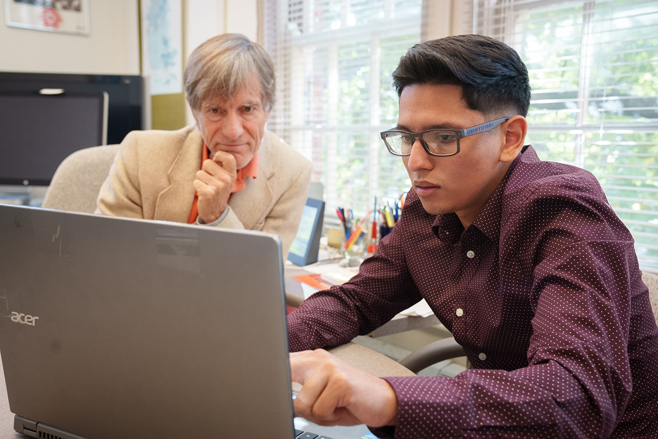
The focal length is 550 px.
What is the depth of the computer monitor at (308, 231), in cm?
202.7
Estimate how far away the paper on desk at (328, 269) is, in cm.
192.8
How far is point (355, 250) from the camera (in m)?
2.102
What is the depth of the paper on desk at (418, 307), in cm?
147.1
